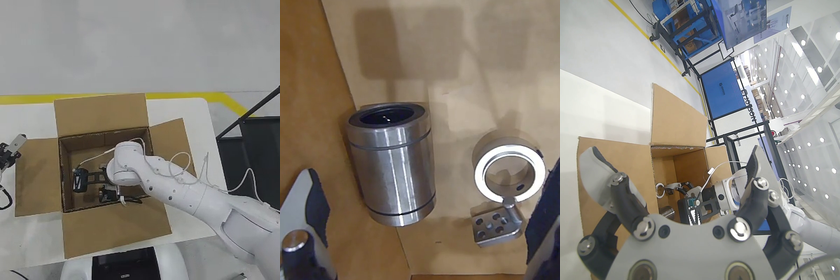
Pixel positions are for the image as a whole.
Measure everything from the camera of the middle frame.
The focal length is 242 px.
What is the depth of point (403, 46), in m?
0.153
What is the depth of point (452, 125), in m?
0.174
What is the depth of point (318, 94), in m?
0.137
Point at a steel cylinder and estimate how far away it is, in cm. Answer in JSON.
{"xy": [391, 163], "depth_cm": 13.4}
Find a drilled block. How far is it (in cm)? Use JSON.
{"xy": [491, 228], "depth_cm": 19.2}
